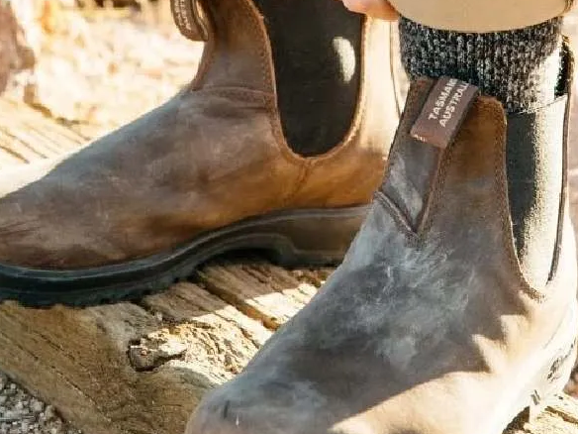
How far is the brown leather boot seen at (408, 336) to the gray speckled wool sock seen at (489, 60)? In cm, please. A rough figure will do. 17
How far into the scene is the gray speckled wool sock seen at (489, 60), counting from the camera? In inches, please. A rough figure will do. 60
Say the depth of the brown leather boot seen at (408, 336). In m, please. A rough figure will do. 1.49
